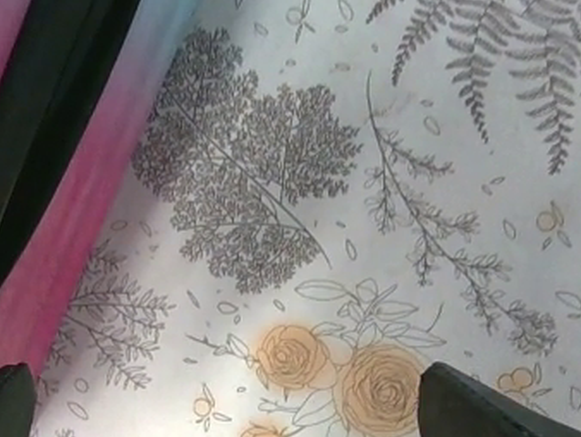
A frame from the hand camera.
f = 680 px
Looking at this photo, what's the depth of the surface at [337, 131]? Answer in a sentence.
Along the camera's viewing axis, the surface at [337, 131] is 0.286 m out.
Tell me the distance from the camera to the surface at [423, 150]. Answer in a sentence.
The distance from the camera to the surface at [423, 150] comes out to 0.282 m.
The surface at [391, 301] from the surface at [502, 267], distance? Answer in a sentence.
Taking depth into account, the surface at [391, 301] and the surface at [502, 267] are 0.046 m apart.
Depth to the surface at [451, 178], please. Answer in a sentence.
The depth of the surface at [451, 178] is 0.280 m.
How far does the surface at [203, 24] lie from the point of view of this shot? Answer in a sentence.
The distance from the camera to the surface at [203, 24] comes out to 0.294 m.
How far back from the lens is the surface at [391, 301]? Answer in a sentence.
The camera depth at the surface at [391, 301] is 0.278 m.
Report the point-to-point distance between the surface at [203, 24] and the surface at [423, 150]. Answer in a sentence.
In the real scene, the surface at [203, 24] and the surface at [423, 150] are separated by 0.107 m, point to point.
